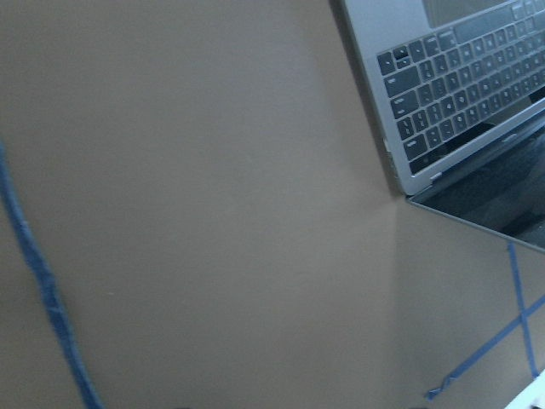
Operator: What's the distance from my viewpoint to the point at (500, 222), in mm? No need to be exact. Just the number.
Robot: 287
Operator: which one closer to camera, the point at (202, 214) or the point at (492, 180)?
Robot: point at (202, 214)
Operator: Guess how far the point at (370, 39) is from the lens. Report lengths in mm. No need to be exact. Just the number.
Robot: 313
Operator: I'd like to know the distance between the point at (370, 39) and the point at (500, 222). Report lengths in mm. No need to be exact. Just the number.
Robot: 171
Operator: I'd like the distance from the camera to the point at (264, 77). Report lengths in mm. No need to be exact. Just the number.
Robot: 280
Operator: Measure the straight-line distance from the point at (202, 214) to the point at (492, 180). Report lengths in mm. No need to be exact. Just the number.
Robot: 253
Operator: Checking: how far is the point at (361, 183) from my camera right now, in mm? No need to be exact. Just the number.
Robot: 322
